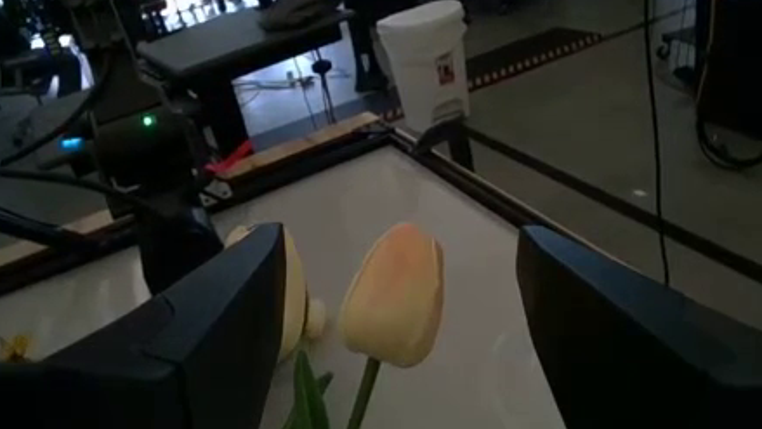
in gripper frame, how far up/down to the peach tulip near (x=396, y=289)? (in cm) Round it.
5 cm down.
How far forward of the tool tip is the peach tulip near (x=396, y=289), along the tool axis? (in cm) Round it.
6 cm.
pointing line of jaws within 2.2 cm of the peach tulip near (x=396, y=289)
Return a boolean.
False
